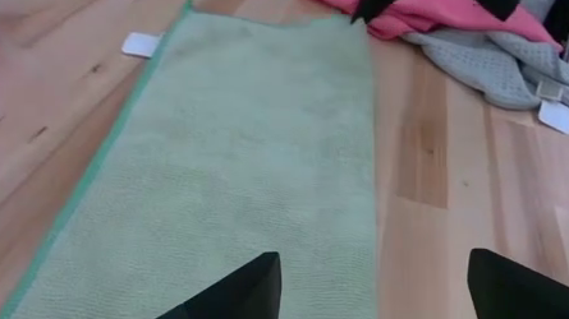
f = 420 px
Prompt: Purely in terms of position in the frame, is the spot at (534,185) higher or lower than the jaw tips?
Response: higher

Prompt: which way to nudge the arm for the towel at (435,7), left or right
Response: right

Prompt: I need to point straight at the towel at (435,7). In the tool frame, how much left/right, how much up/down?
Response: right 0.094 m / up 0.096 m

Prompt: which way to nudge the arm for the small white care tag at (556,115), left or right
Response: right

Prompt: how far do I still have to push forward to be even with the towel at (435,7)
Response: 0.381 m

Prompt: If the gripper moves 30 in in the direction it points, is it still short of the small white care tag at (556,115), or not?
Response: no

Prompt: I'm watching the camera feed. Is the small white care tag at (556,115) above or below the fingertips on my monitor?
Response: above

